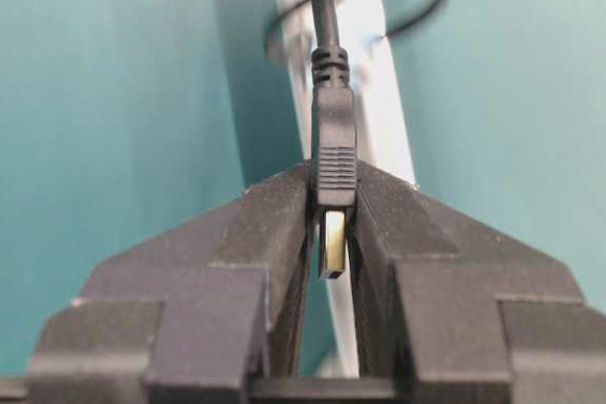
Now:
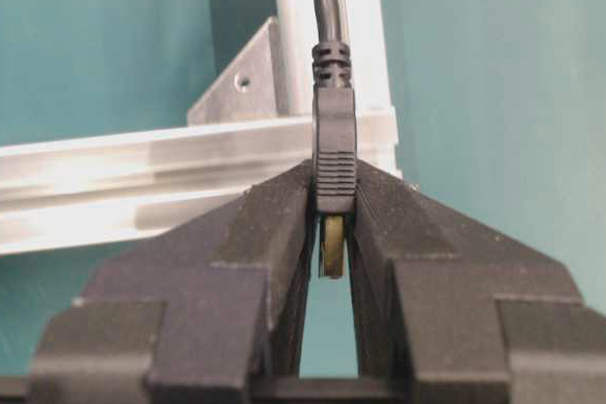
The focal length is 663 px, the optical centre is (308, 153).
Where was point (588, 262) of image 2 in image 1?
out of view
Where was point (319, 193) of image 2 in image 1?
moved
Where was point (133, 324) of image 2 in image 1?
on the gripper
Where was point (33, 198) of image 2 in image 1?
out of view
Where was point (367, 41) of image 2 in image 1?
hidden
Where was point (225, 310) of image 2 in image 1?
on the gripper
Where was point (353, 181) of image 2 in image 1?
moved
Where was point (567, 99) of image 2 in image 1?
out of view
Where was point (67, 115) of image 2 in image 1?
out of view
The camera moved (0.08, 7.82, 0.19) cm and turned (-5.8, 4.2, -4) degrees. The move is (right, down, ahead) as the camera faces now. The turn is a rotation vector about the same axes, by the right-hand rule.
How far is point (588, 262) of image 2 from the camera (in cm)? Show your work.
In image 1: out of view, so can't triangulate
Depth by eye ~ 22.0 cm
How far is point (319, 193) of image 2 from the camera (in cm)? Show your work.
In image 1: it moved, so can't triangulate
Depth by eye ~ 13.2 cm
